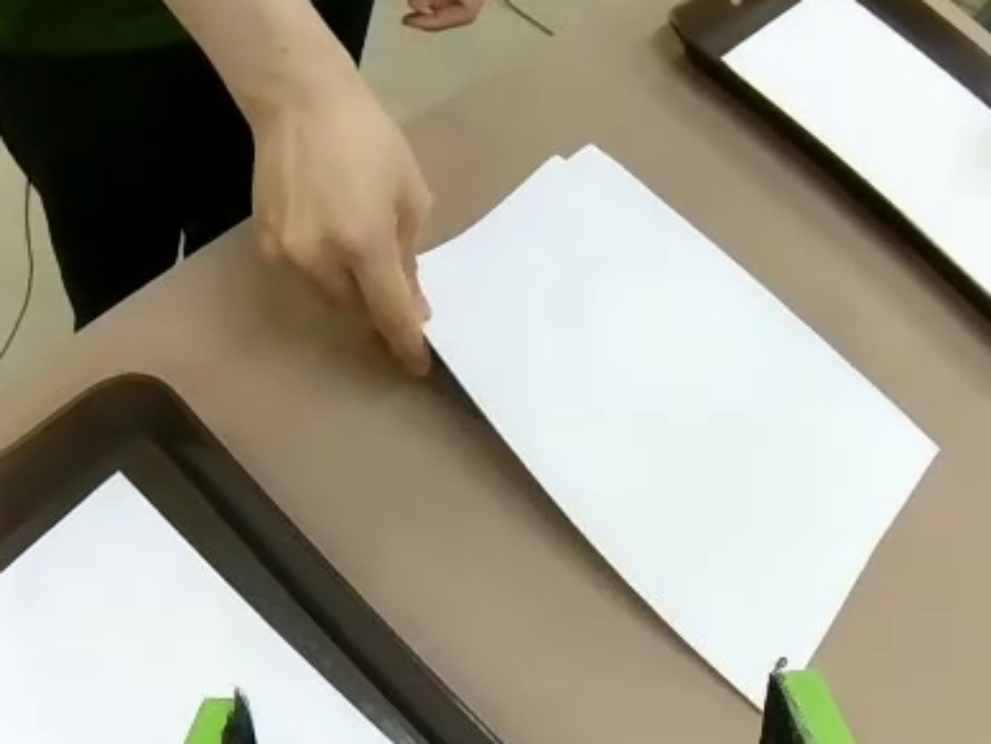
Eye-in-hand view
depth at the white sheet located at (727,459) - 49.2 cm
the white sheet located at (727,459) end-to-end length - 29.9 cm
